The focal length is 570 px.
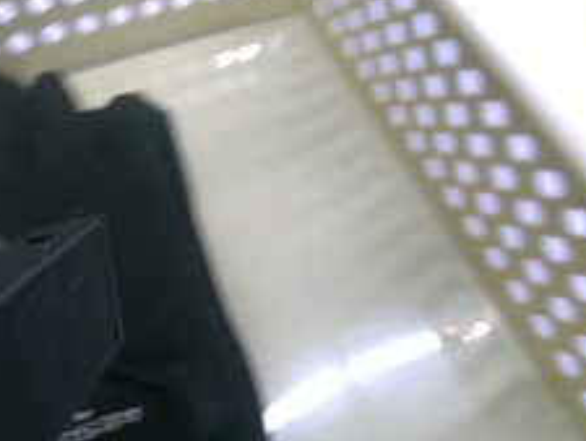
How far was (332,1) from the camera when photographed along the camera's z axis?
0.871 feet

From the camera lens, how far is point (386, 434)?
18.9 centimetres

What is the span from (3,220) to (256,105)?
0.12 m

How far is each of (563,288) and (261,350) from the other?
0.348 feet

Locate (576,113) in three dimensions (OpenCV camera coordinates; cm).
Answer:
(14.1, -5.3, 27.1)

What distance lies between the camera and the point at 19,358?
0.07 metres

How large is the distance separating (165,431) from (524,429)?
123 mm

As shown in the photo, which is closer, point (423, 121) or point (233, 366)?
point (233, 366)

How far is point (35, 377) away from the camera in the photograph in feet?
0.23

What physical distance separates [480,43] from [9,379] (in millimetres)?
166

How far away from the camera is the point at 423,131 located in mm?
225

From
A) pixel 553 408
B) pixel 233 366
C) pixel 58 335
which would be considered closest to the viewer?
pixel 58 335

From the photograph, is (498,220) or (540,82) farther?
(540,82)

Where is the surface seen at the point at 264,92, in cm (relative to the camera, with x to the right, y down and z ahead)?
(-1.3, -5.9, 27.1)

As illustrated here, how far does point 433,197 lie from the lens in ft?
0.76

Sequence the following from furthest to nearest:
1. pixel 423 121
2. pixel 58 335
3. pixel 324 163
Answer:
pixel 324 163 → pixel 423 121 → pixel 58 335

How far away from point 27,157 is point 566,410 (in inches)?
8.44

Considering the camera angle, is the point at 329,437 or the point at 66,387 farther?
the point at 329,437

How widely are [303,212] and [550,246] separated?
3.93 inches

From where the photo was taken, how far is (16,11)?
0.25 metres

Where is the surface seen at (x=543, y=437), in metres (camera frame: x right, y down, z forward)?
(0.088, 0.076, 0.188)

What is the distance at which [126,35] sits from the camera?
28.0 centimetres

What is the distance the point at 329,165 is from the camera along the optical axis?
24.9cm
